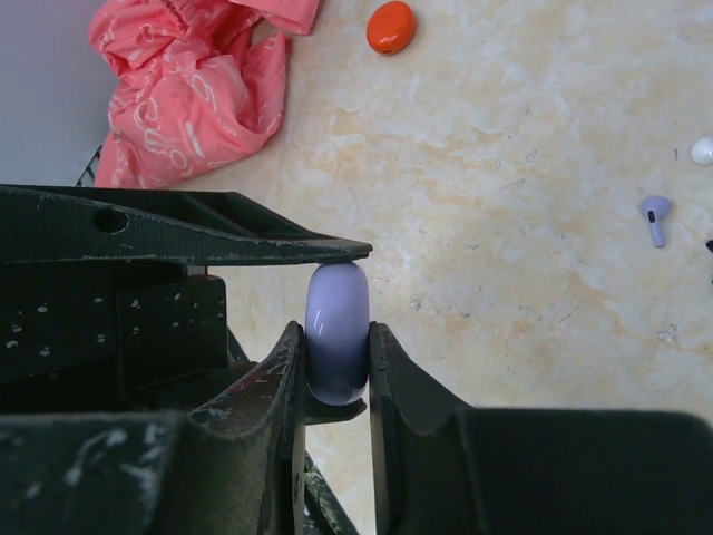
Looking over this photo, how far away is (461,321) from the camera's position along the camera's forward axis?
336 mm

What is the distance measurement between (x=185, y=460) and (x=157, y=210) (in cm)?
14.5

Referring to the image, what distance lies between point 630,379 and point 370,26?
1.222 feet

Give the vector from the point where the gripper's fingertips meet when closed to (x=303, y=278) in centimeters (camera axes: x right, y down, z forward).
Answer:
(-4.8, -1.4, 27.8)

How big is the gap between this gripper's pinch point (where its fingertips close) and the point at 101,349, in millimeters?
88

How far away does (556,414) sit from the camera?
0.112 ft

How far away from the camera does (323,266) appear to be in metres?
0.141

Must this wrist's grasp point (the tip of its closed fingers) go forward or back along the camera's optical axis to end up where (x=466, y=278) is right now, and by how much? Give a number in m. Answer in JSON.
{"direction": "forward", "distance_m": 0.192}

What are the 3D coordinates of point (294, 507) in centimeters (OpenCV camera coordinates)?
(-0.9, 3.4, 6.2)

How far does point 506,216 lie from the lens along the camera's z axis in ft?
1.094

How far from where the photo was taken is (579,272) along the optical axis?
29.9 cm

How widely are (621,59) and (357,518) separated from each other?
403mm

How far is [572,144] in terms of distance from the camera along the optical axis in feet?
1.043

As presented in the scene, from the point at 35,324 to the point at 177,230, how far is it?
0.056 m

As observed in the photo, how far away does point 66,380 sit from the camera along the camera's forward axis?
0.150 m

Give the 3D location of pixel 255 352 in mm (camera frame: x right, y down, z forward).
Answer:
(-102, 83, 442)

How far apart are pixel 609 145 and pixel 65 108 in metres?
0.696

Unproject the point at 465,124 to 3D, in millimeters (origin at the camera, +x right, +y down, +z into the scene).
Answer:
(92, -124, 367)

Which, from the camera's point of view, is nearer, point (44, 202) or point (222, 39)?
point (44, 202)

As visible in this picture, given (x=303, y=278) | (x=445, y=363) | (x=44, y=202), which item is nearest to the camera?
(x=44, y=202)

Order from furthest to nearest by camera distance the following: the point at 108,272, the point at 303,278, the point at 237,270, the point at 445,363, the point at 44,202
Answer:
1. the point at 237,270
2. the point at 303,278
3. the point at 445,363
4. the point at 108,272
5. the point at 44,202

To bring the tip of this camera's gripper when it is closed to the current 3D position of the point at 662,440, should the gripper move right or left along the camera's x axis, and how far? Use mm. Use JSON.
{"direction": "right", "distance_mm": 27}

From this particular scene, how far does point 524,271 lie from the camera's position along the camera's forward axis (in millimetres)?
319

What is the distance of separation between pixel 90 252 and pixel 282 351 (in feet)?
0.224

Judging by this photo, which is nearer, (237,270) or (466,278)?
(466,278)

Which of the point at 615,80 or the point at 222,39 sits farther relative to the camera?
the point at 222,39

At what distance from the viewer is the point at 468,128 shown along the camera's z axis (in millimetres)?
364
